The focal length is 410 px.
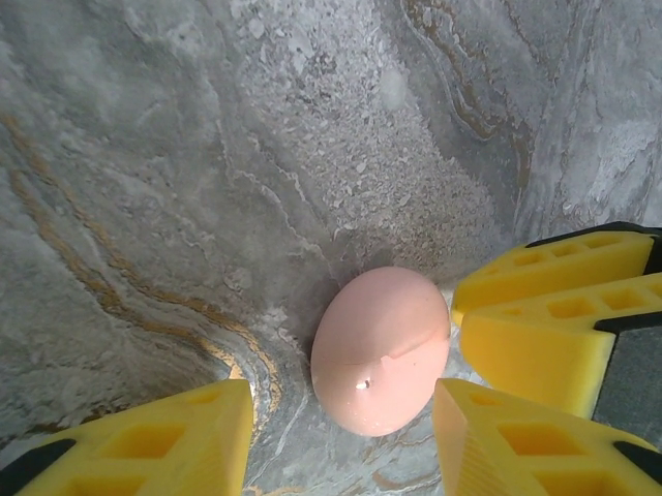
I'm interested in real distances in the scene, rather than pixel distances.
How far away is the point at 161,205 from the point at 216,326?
32 millimetres

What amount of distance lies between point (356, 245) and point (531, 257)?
0.067m

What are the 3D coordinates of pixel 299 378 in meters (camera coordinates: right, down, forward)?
(-0.009, 0.038, 0.118)

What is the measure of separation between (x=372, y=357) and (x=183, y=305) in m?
0.048

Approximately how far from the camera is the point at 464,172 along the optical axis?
160 mm

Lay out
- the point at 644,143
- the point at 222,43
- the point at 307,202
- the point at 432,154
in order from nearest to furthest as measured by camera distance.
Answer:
the point at 222,43 < the point at 307,202 < the point at 432,154 < the point at 644,143

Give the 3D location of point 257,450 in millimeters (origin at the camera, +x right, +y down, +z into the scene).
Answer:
(-20, 55, 111)

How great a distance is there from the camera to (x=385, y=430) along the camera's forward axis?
115 mm

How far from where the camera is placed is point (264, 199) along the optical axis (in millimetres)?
102

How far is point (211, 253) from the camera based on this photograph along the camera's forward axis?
3.72 inches

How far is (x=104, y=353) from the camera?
0.082 meters

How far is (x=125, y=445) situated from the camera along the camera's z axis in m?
0.066

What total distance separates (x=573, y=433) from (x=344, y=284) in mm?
72

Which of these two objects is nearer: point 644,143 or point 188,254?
point 188,254

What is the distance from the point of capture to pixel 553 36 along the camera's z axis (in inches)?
7.67

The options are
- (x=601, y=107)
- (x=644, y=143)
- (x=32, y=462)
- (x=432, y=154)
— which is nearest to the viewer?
(x=32, y=462)

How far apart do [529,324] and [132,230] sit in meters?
0.097

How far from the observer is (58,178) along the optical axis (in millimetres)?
73

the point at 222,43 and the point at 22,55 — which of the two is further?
the point at 222,43

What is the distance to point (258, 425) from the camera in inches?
4.32

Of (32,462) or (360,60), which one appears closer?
(32,462)

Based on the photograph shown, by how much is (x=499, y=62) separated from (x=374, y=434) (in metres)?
0.150

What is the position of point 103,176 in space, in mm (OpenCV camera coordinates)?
(-43, -14, 78)
